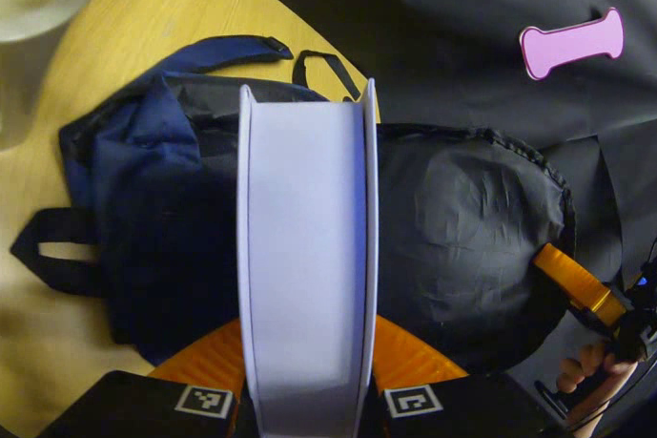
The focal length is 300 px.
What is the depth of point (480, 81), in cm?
47.9
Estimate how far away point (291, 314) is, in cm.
9.1
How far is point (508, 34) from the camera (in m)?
0.38
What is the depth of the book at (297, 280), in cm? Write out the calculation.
Physical size ≈ 4.5 cm
Edge pixels: (238, 280), (377, 280)
Size in the image = 377 − 238 = 139 px
Distance = focal length × physical size ÷ size in the image = 300 × 4.5 ÷ 139 = 9.7 cm
